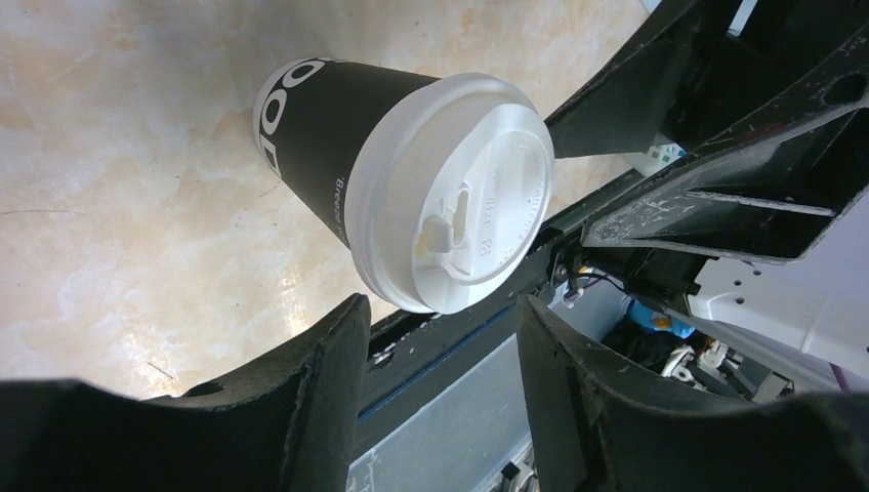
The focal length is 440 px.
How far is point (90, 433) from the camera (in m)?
0.035
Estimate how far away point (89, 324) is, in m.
0.195
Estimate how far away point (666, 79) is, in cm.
18.2
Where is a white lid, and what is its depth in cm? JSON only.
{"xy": [451, 178], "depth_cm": 13.1}
